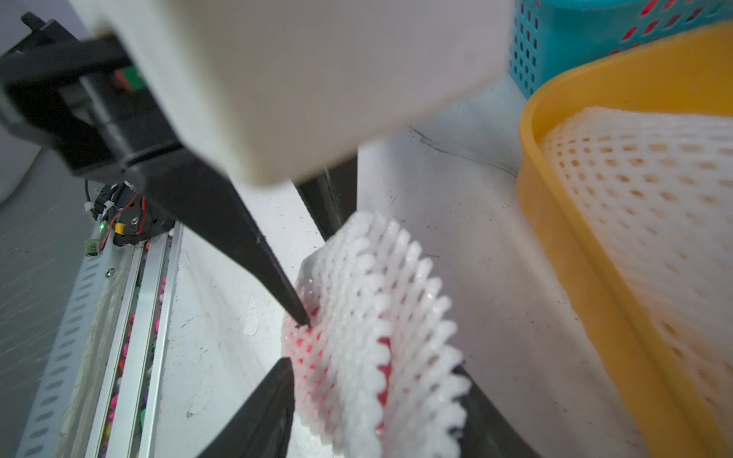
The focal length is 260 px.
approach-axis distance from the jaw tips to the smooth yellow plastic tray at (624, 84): 4.6 in.
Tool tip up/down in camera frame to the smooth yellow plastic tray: Up.
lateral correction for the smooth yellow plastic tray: Right 6.4 in.
